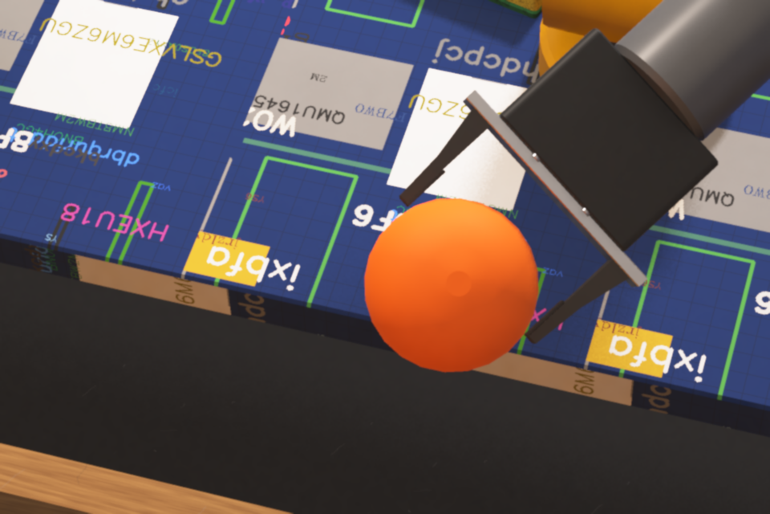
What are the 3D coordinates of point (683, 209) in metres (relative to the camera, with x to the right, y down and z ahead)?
(0.178, -0.028, 1.519)

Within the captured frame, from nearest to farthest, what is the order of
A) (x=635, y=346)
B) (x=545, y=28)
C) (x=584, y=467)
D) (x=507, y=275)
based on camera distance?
(x=507, y=275), (x=635, y=346), (x=545, y=28), (x=584, y=467)

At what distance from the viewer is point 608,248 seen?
1.18 metres

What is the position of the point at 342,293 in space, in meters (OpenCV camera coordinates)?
(-0.025, 0.021, 1.486)

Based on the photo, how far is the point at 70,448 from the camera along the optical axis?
7.441 ft

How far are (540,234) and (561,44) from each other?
0.406 ft

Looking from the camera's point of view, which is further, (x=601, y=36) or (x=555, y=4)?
(x=555, y=4)

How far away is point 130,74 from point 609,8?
0.31m

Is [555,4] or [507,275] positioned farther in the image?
[555,4]

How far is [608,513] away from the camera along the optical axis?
221.8cm

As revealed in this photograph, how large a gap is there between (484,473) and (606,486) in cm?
10.7

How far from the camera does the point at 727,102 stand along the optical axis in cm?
117.4

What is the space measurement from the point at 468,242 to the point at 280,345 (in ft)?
3.92

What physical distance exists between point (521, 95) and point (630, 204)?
7.1cm

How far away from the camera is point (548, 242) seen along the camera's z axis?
1.50m

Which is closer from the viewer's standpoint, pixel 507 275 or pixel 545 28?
pixel 507 275

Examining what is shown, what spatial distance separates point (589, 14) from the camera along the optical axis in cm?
148.8

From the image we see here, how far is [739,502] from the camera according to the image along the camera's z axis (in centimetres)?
222.2

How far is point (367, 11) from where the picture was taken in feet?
5.31

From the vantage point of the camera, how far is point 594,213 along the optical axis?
3.855ft

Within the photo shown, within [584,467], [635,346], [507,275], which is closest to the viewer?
[507,275]

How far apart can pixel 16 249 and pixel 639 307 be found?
37.2 centimetres

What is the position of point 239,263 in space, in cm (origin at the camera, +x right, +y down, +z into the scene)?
(-8.6, 0.4, 150.1)
